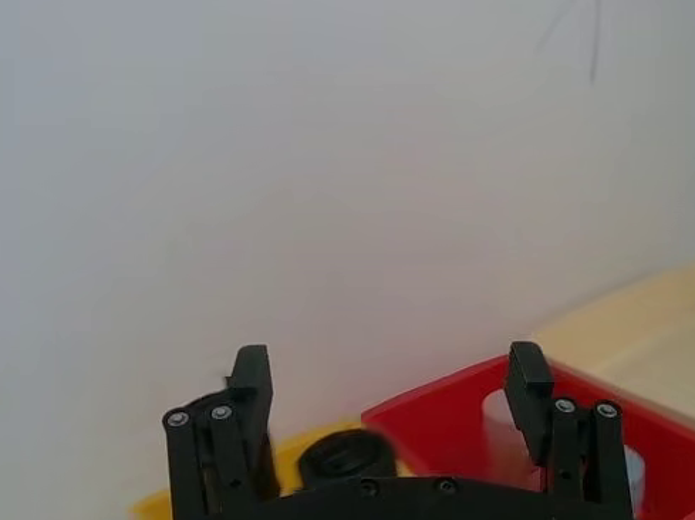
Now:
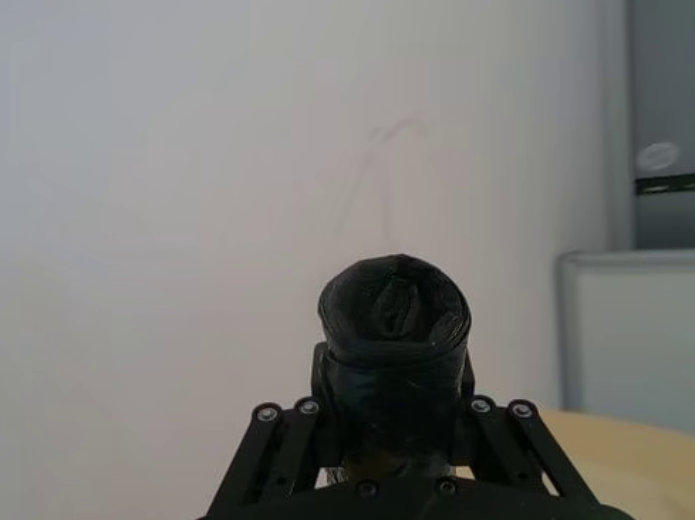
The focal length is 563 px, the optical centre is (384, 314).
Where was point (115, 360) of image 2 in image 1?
[330, 122]
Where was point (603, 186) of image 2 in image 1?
out of view
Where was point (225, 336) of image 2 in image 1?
[418, 122]
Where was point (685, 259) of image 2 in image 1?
out of view
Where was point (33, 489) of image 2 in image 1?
[265, 212]
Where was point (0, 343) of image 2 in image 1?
[252, 88]
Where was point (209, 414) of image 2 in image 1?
[398, 189]
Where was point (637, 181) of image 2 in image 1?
out of view
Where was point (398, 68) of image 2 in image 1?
out of view
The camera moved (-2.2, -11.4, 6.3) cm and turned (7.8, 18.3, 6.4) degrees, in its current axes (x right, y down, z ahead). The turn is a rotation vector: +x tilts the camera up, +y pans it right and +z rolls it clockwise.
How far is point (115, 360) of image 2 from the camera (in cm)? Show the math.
Match in image 1: (330, 122)
Lens distortion: small
Without the rotation = (330, 122) rotated by (-7.8, -18.3, -6.4) degrees = (123, 209)
Parallax in y = 209 - 360 = -151 px
Pixels from centre = 209 - 314 = -105 px
Depth = (focal length × move down - pixels from centre × move ahead) / parallax = (563 × (-11.4) - (-105) × 6.3) / (-151) = (-6418.2 - (-661.5)) / (-151) = -5756.7 / (-151) = 38.1 cm
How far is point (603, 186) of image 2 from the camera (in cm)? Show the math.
Match in image 1: out of view, so can't triangulate
Depth ≈ 98.8 cm
